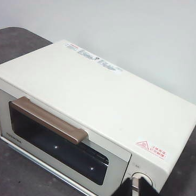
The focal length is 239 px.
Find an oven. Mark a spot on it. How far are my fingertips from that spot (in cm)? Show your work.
Where the fingertips would meet: at (136, 184), depth ≈ 12.3 cm
Oven: at (108, 90), depth ≈ 46.2 cm
Ahead = object depth − fingertip depth = 46.2 − 12.3 = 33.9 cm
Right of the fingertips ≈ -5.0 cm
Down from the fingertips ≈ -10.1 cm
Straight-line distance = √(ahead² + right² + down²) = √(33.9² + (-5.0)² + (-10.1)²) = 35.7 cm
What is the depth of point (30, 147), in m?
0.507
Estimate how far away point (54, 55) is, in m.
0.503
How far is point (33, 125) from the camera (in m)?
0.469
